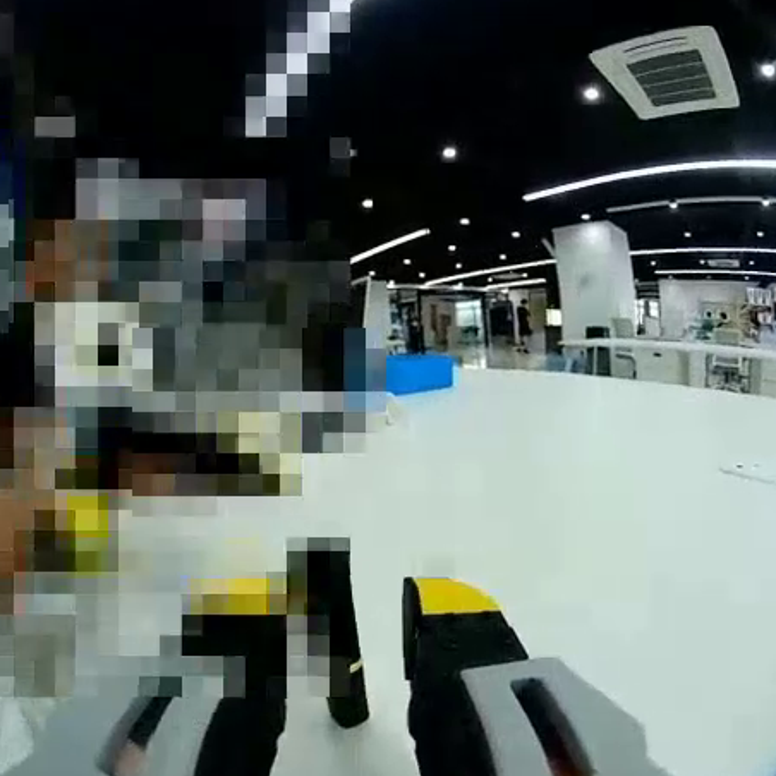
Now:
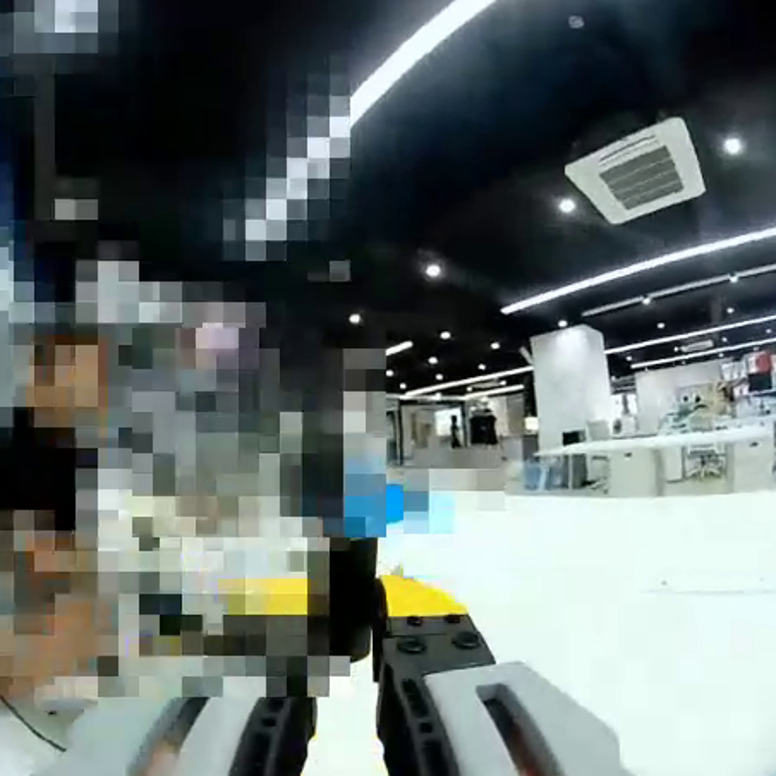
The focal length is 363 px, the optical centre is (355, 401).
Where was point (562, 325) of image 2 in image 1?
[585, 218]
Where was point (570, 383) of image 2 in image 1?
[594, 279]
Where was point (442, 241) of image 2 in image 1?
[457, 122]
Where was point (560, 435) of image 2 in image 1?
[584, 329]
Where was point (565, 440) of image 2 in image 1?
[589, 334]
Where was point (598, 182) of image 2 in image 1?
[625, 73]
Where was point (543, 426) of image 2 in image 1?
[566, 319]
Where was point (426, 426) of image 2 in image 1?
[446, 317]
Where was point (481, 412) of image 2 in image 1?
[502, 304]
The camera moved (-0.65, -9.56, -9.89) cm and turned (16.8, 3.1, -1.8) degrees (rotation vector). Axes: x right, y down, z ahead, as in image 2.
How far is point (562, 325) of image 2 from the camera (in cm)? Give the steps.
Match in image 1: (585, 218)
Lens distortion: too large to triangulate
Depth ≈ 541.3 cm
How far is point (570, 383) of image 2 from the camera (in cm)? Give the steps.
Match in image 1: (594, 279)
Lens distortion: too large to triangulate
Depth ≈ 529.1 cm
